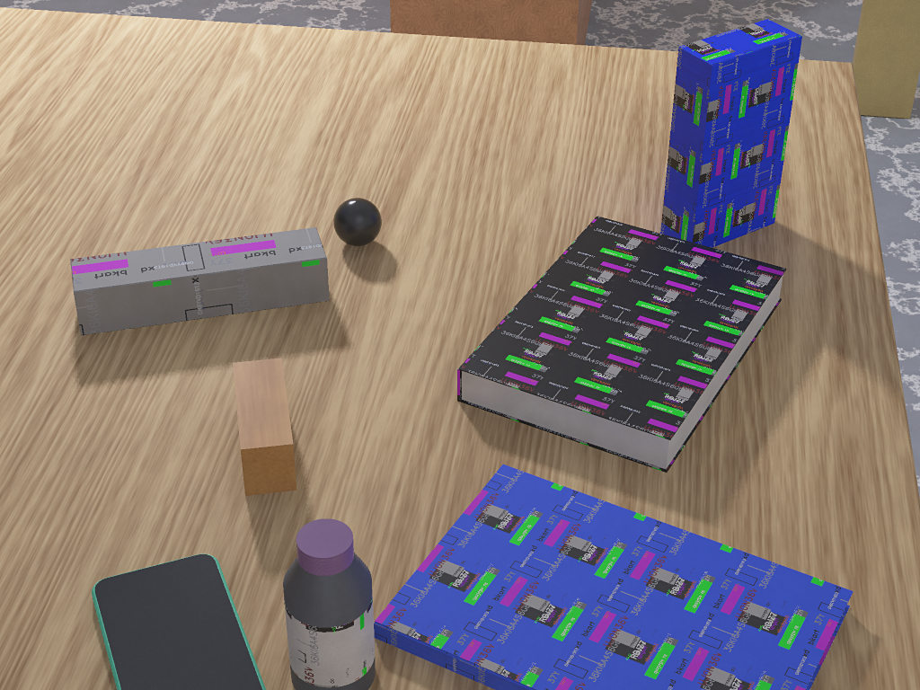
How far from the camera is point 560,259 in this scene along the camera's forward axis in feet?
3.813

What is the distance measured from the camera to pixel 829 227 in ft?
4.119

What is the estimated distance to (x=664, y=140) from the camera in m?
1.374

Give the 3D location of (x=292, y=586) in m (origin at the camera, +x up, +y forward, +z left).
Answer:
(-0.128, 0.811, 0.089)

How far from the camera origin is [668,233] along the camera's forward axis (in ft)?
4.045

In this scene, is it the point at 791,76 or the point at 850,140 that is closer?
the point at 791,76

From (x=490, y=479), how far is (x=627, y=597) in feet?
0.430

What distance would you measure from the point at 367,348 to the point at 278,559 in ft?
0.735

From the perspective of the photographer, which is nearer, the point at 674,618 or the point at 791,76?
the point at 674,618

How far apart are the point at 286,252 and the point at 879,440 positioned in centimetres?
45.1

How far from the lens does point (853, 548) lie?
0.950m

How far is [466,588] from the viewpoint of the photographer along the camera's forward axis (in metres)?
0.902

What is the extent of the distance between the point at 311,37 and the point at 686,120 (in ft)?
1.698

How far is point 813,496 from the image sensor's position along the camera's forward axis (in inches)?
38.94

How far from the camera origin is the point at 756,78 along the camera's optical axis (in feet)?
3.790

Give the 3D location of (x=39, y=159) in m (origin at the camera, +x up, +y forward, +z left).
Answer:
(0.163, 1.340, 0.370)

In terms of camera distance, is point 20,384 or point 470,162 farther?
point 470,162
